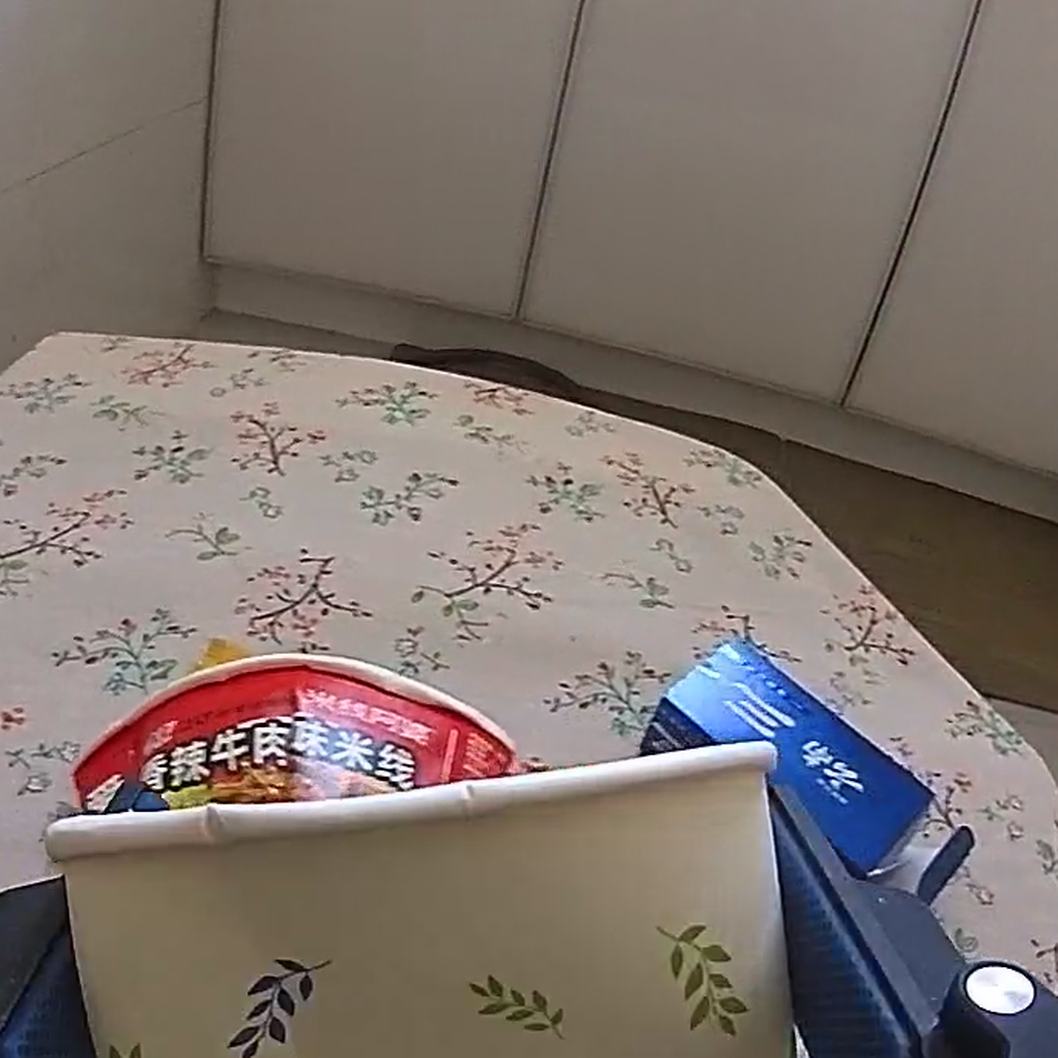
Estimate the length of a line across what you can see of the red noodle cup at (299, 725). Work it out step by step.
Actual size ≈ 12.3 cm
Opposite edges: (95, 743), (477, 711)
Size in the image = √((477 - 95)² + (743 - 711)²) = 383 px
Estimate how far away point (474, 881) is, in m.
0.088
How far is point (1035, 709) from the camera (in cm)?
82.4
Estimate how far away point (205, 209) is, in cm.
106.7
